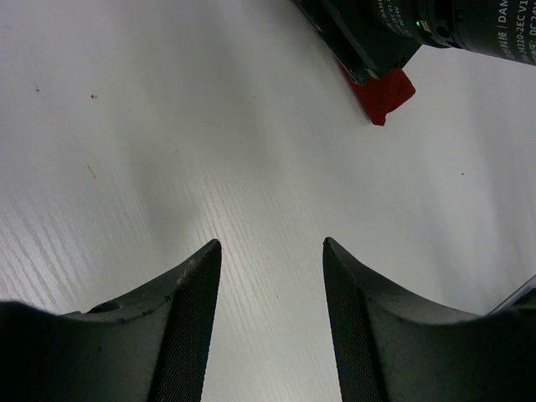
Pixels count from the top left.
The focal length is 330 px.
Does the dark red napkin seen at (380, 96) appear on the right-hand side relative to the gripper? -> Yes
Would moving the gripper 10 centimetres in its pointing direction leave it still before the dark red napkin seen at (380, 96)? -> Yes
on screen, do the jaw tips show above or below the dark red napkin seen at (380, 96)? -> Below
